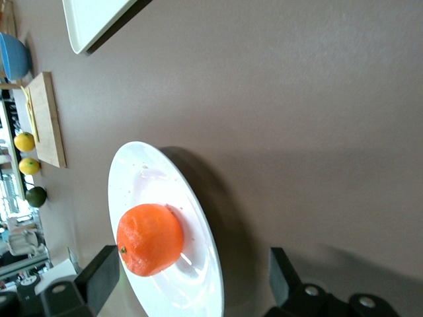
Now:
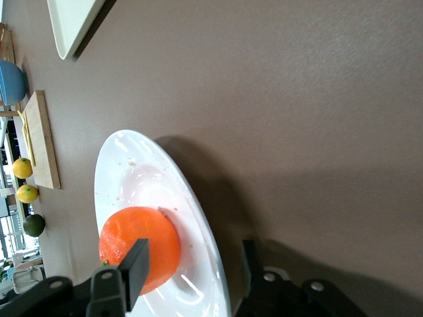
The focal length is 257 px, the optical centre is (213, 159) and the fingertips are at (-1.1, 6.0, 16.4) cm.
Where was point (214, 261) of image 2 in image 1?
[215, 257]
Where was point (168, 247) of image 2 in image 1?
[174, 240]
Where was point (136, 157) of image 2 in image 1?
[147, 162]
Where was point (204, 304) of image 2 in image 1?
[202, 286]
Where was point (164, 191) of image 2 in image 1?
[172, 192]
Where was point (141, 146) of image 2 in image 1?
[151, 155]
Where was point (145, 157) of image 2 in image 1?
[155, 163]
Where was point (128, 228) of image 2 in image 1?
[143, 224]
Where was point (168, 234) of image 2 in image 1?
[174, 228]
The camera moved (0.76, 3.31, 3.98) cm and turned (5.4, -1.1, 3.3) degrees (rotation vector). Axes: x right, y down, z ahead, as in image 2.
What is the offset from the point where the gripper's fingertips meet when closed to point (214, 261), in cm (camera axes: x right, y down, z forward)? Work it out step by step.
Same point in image 1: (215, 257)
Lens distortion: small
Corrected for the turn = (215, 257) rotated by (-5.4, 1.1, -3.3) degrees = (227, 285)
Shift in y = 285 - 261 = 24 px
Pixels from centre = 285 - 159 = 126 px
Depth = (focal length × move down - pixels from centre × move ahead) / shift = (257 × 3.31 - 126 × 3.98) / 24 = (850.67 - 501.48) / 24 = 349.19 / 24 = 14.5 cm
Right of the camera = (x - centre x) × depth / focal length = (214 - 213) × 14.5 / 257 = 0.1 cm
Down from the camera = (y - centre y) × depth / focal length = (261 - 159) × 14.5 / 257 = 5.8 cm
From the fingertips = (right, down, depth) - fingertips = (0.1, 5.8, 14.5) - (-1.1, 6.0, 16.4) = (1.2, -0.2, -1.9) cm
Would the fingertips close on that exact spot? yes
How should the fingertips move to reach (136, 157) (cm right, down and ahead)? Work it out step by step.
Same point in image 1: (147, 162)
Lens distortion: small
Corrected for the turn = (147, 162) rotated by (-5.4, 1.1, -3.3) degrees = (153, 190)
Shift in y = 190 - 157 = 33 px
Pixels from centre = 190 - 159 = 31 px
Depth = (focal length × move down - pixels from centre × move ahead) / shift = (257 × 3.31 - 31 × 3.98) / 33 = (850.67 - 123.38) / 33 = 727.29 / 33 = 22.0 cm
Right of the camera = (x - centre x) × depth / focal length = (136 - 213) × 22.0 / 257 = -6.6 cm
Down from the camera = (y - centre y) × depth / focal length = (157 - 159) × 22.0 / 257 = -0.2 cm
From the fingertips = (right, down, depth) - fingertips = (-6.6, -0.2, 22.0) - (-1.1, 6.0, 16.4) = (-5.5, -6.2, 5.6) cm
Would the fingertips close on that exact spot? no
